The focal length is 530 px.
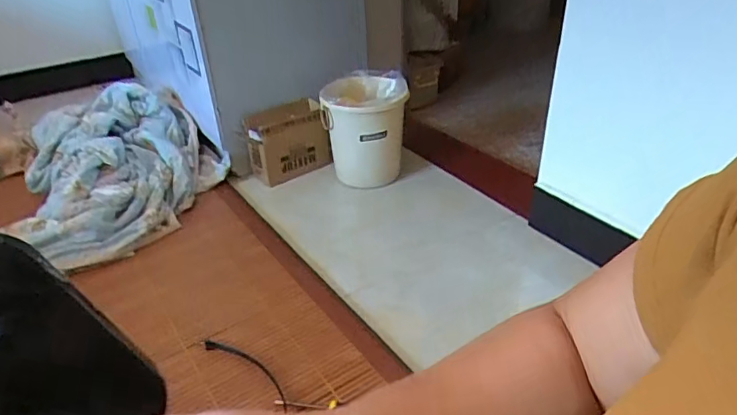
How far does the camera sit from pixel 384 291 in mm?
1179

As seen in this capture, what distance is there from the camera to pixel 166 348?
1.044 metres

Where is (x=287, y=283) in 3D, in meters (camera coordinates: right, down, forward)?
(-0.176, 0.164, 1.157)

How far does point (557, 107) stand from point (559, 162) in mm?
132

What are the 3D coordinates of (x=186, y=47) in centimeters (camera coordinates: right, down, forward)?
(-68.5, -60.4, 201.1)

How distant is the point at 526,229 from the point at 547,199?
0.085m

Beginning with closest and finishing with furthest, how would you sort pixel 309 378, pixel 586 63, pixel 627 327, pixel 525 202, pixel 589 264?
pixel 627 327
pixel 309 378
pixel 586 63
pixel 589 264
pixel 525 202

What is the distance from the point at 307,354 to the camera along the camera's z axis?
0.986 m

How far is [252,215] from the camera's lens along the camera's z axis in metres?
1.467

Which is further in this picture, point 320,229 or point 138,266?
point 320,229

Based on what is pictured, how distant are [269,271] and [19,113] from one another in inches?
58.44

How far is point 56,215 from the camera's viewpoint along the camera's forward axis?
1333 millimetres

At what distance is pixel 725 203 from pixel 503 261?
3.301 feet

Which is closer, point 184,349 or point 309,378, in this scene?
point 309,378

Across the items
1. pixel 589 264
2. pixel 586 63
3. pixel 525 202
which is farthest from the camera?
pixel 525 202

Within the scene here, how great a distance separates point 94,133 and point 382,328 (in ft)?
3.843

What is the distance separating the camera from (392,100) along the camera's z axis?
1.359m

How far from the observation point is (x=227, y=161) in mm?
1630

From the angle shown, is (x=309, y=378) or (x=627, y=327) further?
(x=309, y=378)

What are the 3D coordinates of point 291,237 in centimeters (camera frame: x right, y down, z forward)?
(-20.4, 7.9, 141.3)

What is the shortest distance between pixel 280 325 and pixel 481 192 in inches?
31.42

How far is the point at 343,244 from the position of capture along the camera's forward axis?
143.3 cm

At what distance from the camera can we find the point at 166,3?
2.020m
